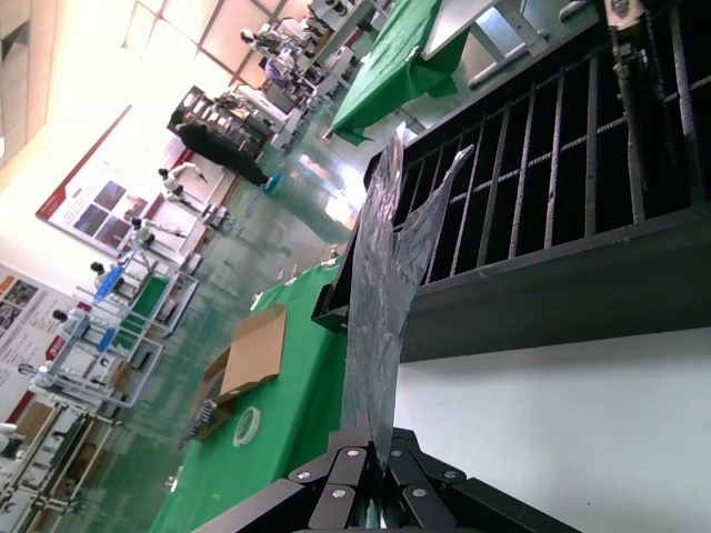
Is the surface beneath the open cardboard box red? No, the surface beneath the cardboard box is green.
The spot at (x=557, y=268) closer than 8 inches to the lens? No
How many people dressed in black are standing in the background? There is one person dressed in black in the background.
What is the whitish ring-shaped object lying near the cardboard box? A roll of tape
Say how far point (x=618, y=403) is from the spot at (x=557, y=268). About 6.6 inches
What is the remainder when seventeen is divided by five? The remainder is two.
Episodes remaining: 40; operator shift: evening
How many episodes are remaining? 40 episodes
